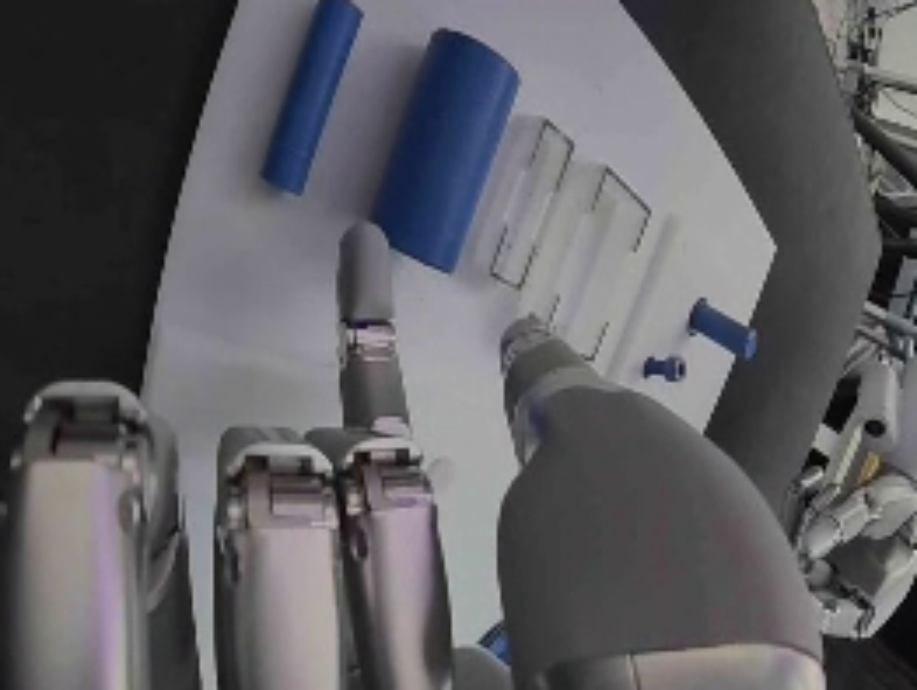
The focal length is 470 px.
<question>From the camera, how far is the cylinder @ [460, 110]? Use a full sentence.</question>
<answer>The cylinder @ [460, 110] appears at a camera distance of 0.137 m.</answer>
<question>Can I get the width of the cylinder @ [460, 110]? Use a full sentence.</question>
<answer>The physical width of the cylinder @ [460, 110] comes out to 0.029 m.</answer>
